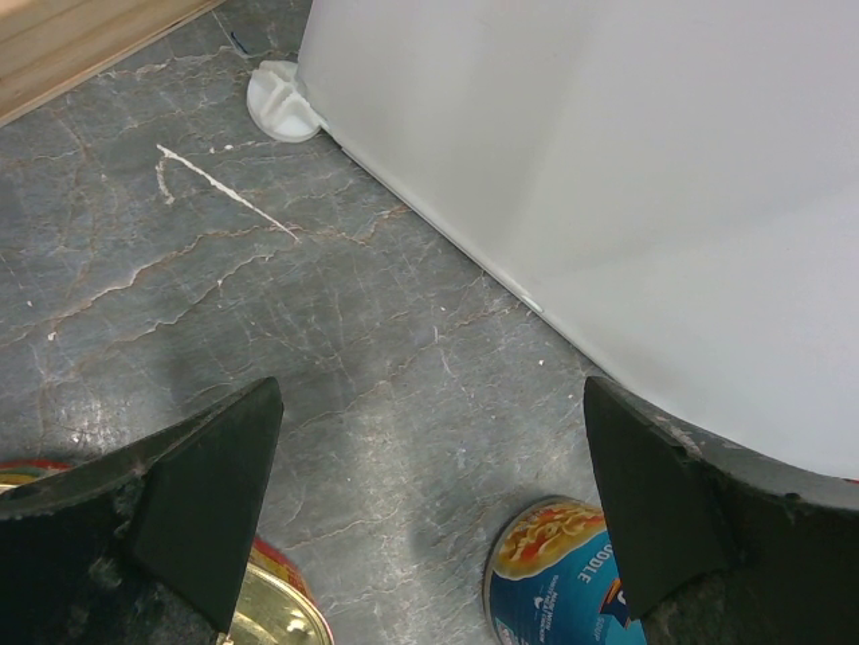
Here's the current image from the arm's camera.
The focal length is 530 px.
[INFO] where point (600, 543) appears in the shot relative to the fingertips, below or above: below
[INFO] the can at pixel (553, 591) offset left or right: right 49 millimetres
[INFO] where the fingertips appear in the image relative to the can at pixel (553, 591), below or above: above
